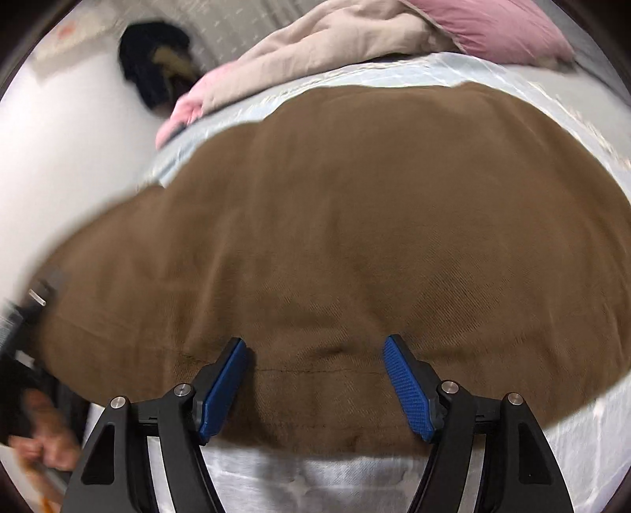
Are the camera and the spot at [376, 330] separated by more than 30 cm?
A: No
B: Yes
A: No

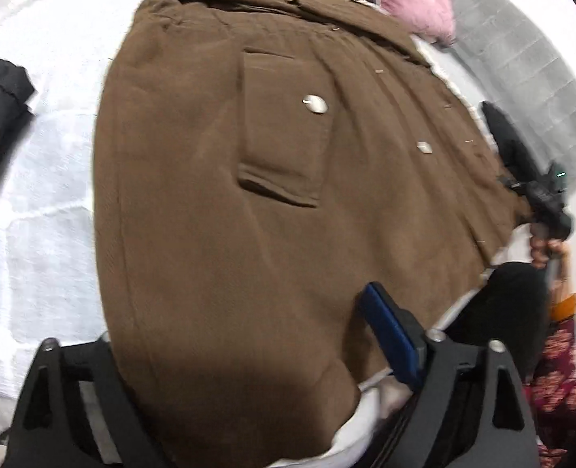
Are the camera and the spot at [332, 90] separated by more than 41 cm?
A: No
B: Yes
A: No

